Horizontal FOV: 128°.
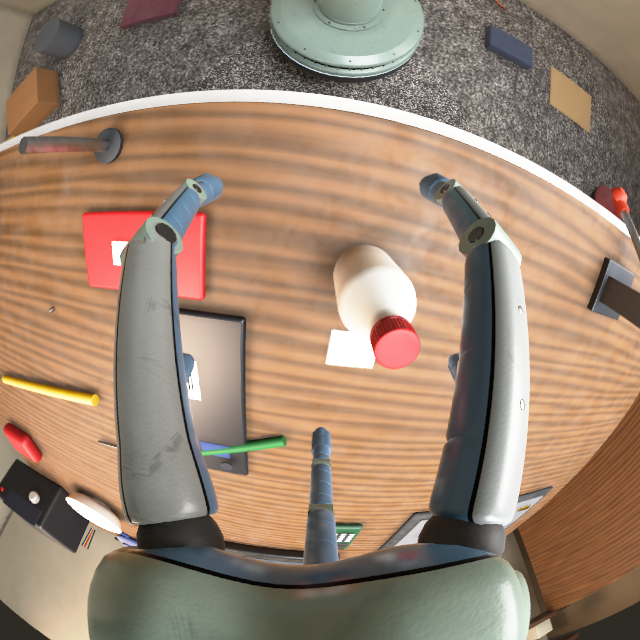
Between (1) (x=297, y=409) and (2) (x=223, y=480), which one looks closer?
(1) (x=297, y=409)

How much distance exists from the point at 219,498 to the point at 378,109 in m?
0.773

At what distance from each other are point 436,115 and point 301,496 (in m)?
1.222

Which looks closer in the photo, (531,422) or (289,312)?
(289,312)

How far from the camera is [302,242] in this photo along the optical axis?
0.287m

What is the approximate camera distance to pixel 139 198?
258 millimetres

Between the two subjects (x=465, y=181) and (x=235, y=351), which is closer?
(x=465, y=181)

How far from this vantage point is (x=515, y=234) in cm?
27.7

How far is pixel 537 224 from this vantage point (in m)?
0.269

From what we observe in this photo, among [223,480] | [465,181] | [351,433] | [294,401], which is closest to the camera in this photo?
[465,181]

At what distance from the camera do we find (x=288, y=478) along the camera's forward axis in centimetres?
48.0

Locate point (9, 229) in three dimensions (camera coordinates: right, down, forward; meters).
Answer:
(-0.511, -0.149, 0.251)

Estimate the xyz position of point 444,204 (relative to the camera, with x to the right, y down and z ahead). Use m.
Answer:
(0.048, -0.045, 0.097)

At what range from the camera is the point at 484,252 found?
60mm

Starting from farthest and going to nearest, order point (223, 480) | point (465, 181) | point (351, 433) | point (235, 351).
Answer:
1. point (223, 480)
2. point (351, 433)
3. point (235, 351)
4. point (465, 181)

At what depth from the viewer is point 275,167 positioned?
0.826ft

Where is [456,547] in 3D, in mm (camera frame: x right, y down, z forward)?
(18, 30, 26)

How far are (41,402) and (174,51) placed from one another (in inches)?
48.65

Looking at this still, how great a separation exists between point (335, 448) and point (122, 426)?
446 mm

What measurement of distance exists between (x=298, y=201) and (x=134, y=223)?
0.610ft

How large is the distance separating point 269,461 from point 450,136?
1.891ft

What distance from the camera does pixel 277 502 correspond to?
1.739 feet

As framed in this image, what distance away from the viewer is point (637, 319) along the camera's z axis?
0.723 feet
